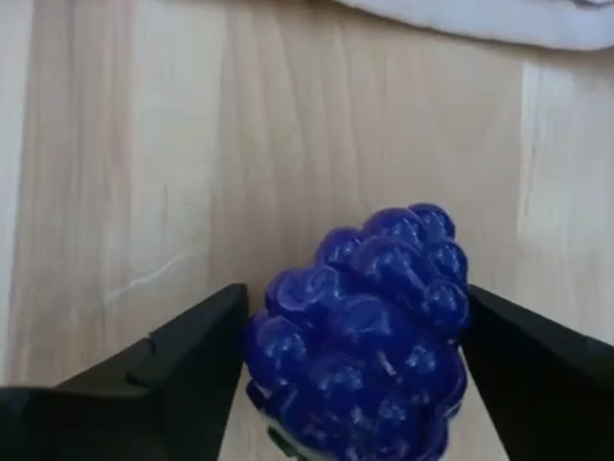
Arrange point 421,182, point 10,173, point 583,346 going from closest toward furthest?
1. point 583,346
2. point 10,173
3. point 421,182

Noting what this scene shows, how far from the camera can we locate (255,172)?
0.364 feet

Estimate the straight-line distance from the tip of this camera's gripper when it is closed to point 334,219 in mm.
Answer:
24

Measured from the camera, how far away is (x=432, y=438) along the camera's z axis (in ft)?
0.272

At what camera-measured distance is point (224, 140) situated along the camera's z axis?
0.109m

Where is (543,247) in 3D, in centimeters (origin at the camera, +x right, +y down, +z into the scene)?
(7.4, 0.5, 12.8)

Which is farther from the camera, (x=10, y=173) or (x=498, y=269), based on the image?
(x=498, y=269)

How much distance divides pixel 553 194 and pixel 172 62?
0.119 meters

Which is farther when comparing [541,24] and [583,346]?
[541,24]

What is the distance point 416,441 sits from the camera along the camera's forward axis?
0.264 feet

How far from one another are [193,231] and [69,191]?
31mm

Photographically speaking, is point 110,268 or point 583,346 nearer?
point 583,346

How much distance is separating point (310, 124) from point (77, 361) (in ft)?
0.277

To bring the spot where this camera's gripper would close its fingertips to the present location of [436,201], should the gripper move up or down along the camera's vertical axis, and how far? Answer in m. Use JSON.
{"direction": "up", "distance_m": 0.029}

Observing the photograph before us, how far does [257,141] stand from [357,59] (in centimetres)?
3.6

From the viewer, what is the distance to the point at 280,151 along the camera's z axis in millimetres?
112

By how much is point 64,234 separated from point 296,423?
0.071 meters

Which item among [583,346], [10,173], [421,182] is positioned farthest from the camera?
[421,182]

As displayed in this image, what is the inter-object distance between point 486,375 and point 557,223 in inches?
2.56

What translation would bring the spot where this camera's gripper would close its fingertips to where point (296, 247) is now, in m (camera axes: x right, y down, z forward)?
(-0.016, -0.015, 0.004)

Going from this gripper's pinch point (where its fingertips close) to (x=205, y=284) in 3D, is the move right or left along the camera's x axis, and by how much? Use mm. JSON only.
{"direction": "left", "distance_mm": 39}

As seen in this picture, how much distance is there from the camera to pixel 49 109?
0.330 ft

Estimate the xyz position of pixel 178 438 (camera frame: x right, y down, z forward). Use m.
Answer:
(-0.021, 0.034, 0.067)

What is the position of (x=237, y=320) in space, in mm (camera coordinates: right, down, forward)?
(-16, 21, 95)

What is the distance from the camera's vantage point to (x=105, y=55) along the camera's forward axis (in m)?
0.102

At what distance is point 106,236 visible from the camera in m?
0.104

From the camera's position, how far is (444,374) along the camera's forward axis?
0.270 ft
